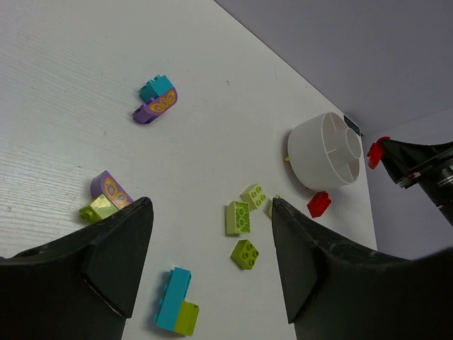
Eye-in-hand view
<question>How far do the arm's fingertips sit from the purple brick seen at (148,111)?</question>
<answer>roughly 22.9 centimetres</answer>
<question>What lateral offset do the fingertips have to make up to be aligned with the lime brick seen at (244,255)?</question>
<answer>3.9 centimetres to the right</answer>
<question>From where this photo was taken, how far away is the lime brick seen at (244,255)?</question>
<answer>roughly 40.3 centimetres</answer>
